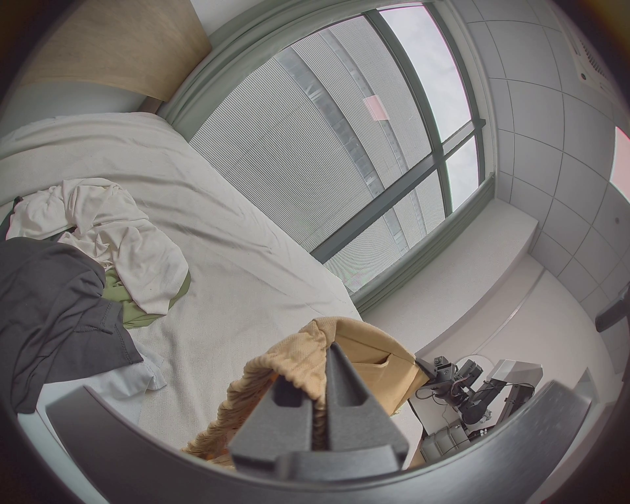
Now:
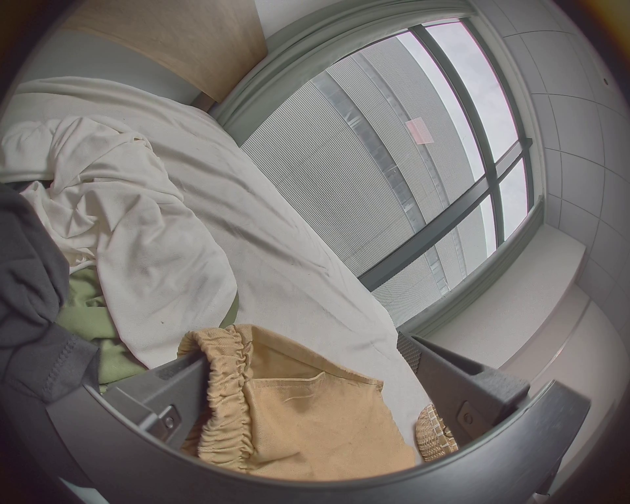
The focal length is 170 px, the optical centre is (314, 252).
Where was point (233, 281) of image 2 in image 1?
[185, 264]
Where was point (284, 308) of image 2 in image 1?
[224, 279]
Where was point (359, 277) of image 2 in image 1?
[312, 251]
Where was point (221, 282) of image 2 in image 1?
[178, 266]
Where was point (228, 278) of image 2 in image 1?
[182, 263]
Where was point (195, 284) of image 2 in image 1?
[164, 269]
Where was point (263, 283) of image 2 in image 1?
[208, 264]
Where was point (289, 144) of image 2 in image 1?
[235, 135]
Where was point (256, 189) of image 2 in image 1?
[203, 186]
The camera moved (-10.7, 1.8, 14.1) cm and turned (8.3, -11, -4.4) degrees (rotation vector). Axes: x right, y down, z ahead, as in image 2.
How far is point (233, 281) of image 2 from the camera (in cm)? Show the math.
In image 1: (185, 264)
Lens distortion: too large to triangulate
Estimated depth ≈ 20.2 cm
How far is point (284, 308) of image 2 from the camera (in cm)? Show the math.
In image 1: (224, 279)
Lens distortion: too large to triangulate
Estimated depth ≈ 28.5 cm
